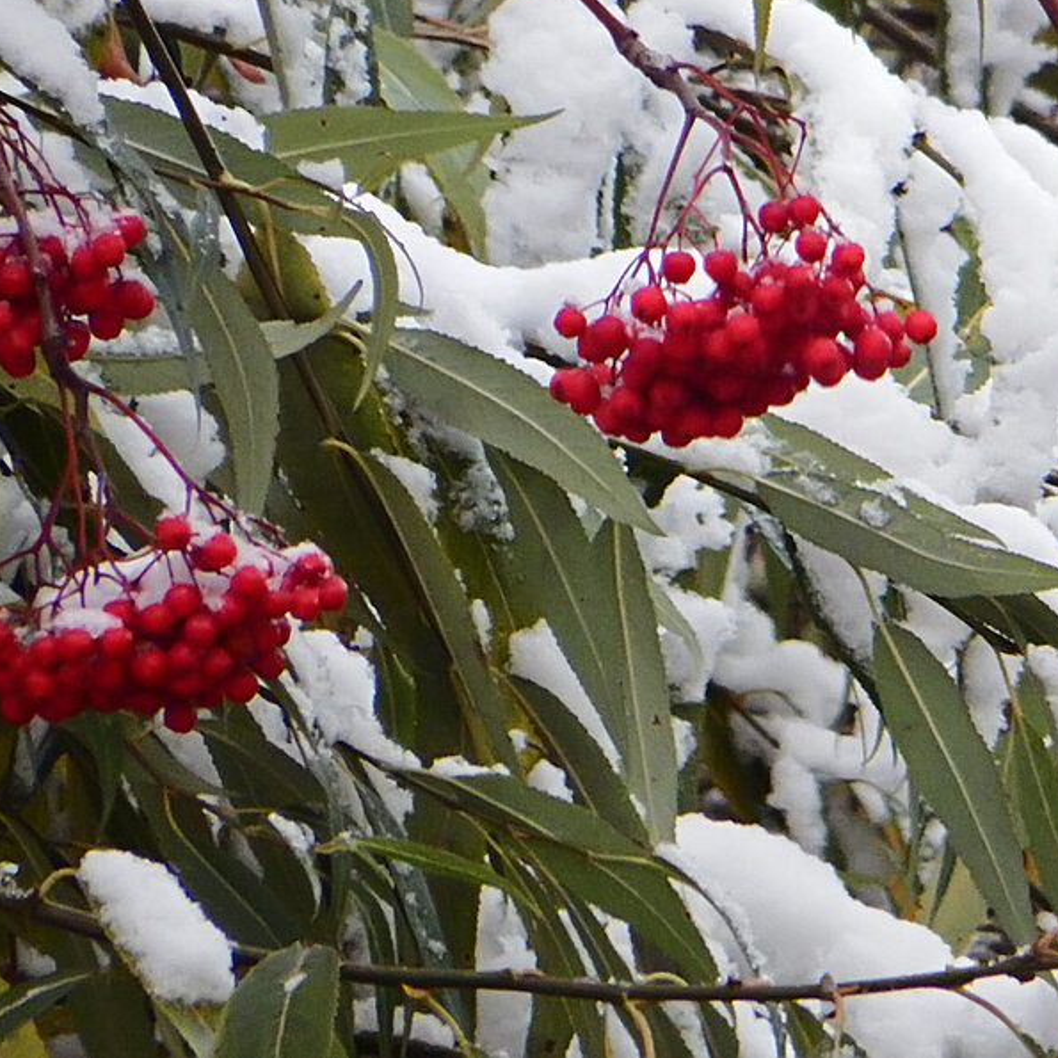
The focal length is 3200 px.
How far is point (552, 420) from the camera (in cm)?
71.4
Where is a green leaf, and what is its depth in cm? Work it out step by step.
Location: (596, 630)
Opposite edges: (525, 466), (669, 838)
Span in the image = sqrt((669 - 525)^2 + (838 - 466)^2) = 399 px
Real span: about 9.2 cm
Depth = focal length * real span / span in the image = 3200 * 9.2 / 399 = 73.8 cm
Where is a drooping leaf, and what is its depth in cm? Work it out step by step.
Location: (952, 772)
Opposite edges: (884, 623), (1032, 939)
Span in the image = sqrt((1032 - 884)^2 + (939 - 623)^2) = 349 px
Real span: about 8.3 cm
Depth = focal length * real span / span in the image = 3200 * 8.3 / 349 = 76.1 cm
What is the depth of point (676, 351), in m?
0.684
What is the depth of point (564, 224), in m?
0.860
